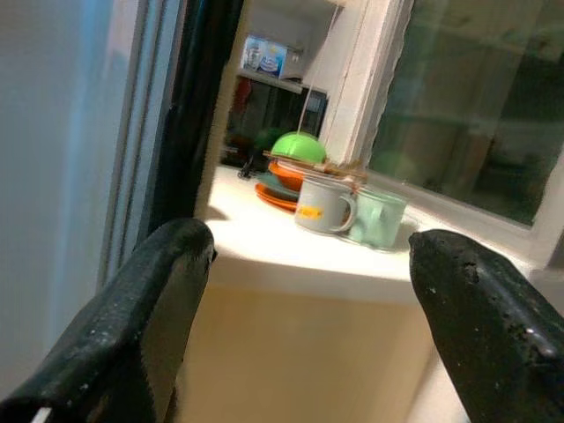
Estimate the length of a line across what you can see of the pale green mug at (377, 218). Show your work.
Physical size ≈ 7.0 cm
Opposite edges: (356, 213), (399, 225)
Size in pixels = √((399 − 356)² + (225 − 213)²) = 45 px
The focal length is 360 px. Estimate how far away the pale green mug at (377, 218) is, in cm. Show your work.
Depth = focal length × physical size / size in pixels = 360 × 7.0 / 45 = 56.0 cm
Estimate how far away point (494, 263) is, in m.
0.071
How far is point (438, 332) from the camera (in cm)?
8.6
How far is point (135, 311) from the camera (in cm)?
6.0
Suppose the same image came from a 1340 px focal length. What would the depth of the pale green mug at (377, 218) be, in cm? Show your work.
Depth = focal length × physical size / size in pixels = 1340 × 7.0 / 45 = 208.4 cm
